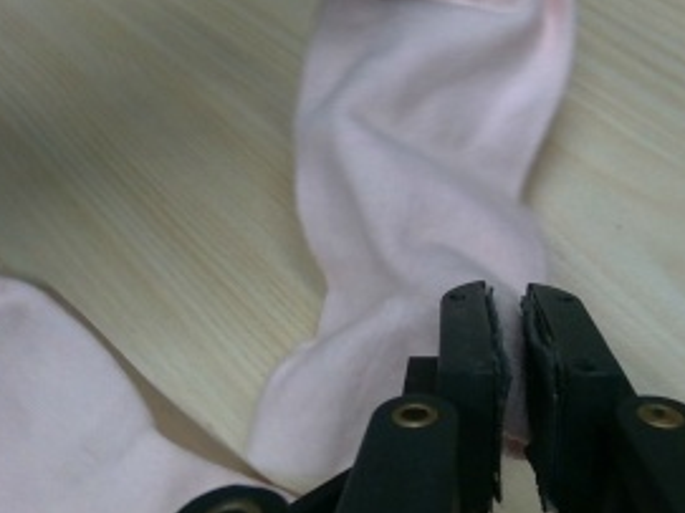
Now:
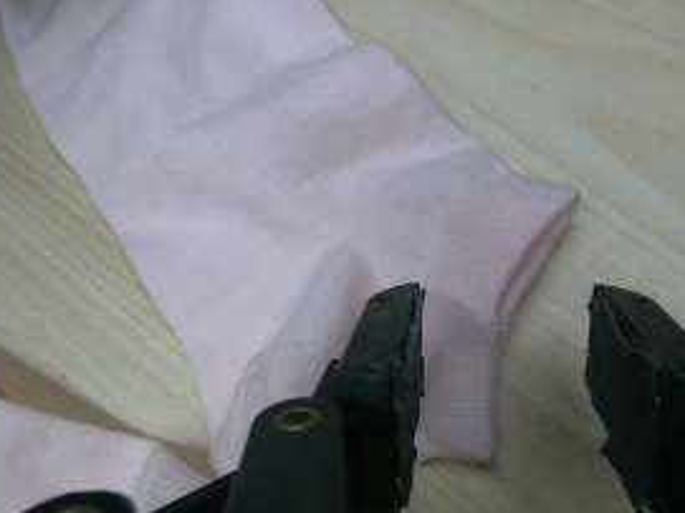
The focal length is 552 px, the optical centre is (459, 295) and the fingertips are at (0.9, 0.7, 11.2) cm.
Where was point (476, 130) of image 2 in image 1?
[567, 257]
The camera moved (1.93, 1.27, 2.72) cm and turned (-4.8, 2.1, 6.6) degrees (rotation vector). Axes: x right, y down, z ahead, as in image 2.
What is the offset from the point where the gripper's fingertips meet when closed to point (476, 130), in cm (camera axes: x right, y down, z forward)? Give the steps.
Match in image 1: (567, 257)
Lens distortion: small
Without the rotation = (567, 257) rotated by (4.8, -2.1, -6.6) degrees = (539, 200)
Parallax in y = 200 - 130 = 70 px
Pixels from centre = 200 - 295 = -95 px
Depth = (focal length * move down - pixels from centre * move ahead) / parallax = (552 * 1.27 - (-95) * 2.72) / 70 = (701.04 - (-258.4)) / 70 = 959.44 / 70 = 13.7 cm
Right of the camera = (x - centre x) * depth / focal length = (476 - 459) * 13.7 / 552 = 0.4 cm
Down from the camera = (y - centre y) * depth / focal length = (130 - 295) * 13.7 / 552 = -4.1 cm
From the fingertips = (right, down, depth) - fingertips = (0.4, -4.1, 13.7) - (0.9, 0.7, 11.2) = (-0.5, -4.8, 2.5) cm
Between the fingers? no
